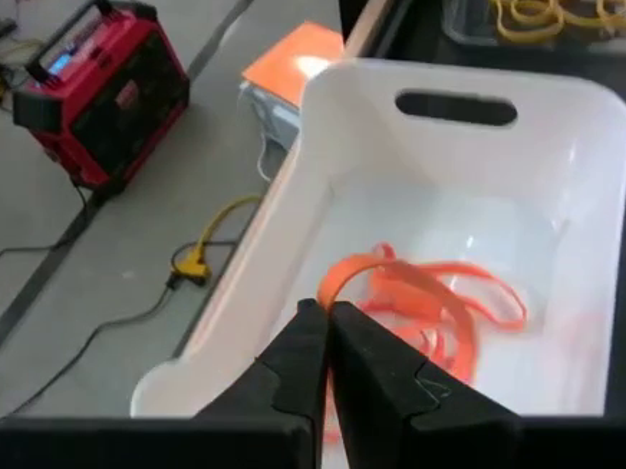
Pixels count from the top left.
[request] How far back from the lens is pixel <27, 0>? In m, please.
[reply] Pixel <27, 0> sits about 2.446 meters away.
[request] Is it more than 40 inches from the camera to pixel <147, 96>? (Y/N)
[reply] Y
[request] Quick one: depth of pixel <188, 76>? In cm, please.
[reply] 180.1 centimeters from the camera.
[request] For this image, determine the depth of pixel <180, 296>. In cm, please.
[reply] Roughly 126.3 centimeters from the viewpoint.
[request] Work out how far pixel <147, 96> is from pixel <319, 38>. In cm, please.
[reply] I get 58.8 centimeters.
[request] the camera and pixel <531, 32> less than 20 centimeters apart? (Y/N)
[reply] N
